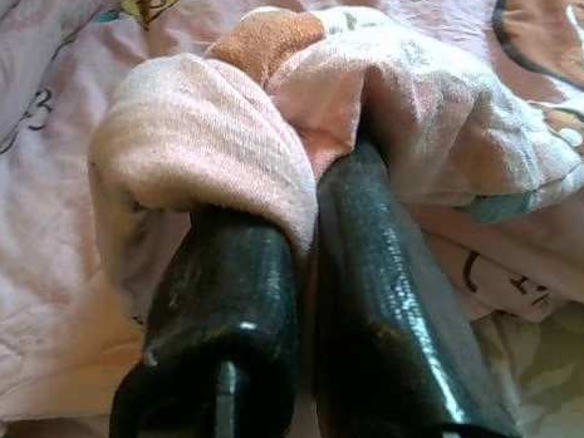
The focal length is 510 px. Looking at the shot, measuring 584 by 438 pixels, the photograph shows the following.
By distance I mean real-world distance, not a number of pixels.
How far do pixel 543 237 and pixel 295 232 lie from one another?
267 mm

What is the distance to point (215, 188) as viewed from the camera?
6.1cm

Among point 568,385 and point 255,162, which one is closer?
point 255,162

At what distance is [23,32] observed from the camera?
439 mm

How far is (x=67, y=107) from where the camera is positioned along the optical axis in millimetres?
414

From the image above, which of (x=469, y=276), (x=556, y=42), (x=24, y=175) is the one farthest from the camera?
(x=556, y=42)

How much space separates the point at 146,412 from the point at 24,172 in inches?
14.44

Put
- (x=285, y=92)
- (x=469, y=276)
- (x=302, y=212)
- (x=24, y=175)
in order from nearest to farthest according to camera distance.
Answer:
(x=302, y=212) < (x=285, y=92) < (x=469, y=276) < (x=24, y=175)

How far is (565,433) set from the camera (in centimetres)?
29.4

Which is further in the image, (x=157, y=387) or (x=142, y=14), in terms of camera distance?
(x=142, y=14)

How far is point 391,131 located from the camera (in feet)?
0.320

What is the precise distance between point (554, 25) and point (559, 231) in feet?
0.874

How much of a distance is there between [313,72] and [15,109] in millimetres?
407

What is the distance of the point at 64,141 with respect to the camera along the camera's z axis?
0.396 m

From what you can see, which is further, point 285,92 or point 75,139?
point 75,139

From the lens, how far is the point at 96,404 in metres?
0.236

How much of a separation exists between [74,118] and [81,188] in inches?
2.89

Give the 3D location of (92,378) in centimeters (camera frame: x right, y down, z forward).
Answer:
(-10.0, 8.0, 24.8)

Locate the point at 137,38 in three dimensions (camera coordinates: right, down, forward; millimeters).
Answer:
(-145, -169, 459)

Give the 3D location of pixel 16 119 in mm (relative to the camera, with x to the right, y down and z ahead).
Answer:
(-231, -83, 409)

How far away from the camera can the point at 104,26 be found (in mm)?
464

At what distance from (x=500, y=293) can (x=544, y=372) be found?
0.072m

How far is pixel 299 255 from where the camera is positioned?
6.3 cm
